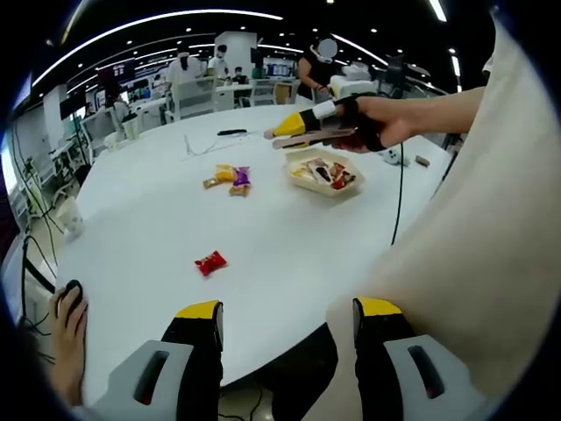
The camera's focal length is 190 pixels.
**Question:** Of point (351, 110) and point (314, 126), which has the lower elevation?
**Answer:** Point (314, 126)

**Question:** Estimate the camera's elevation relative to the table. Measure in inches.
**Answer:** 9.9 inches

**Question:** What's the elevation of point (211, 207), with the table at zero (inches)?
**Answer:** 0.0 inches

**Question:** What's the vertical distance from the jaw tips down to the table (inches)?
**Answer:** 5.0 inches

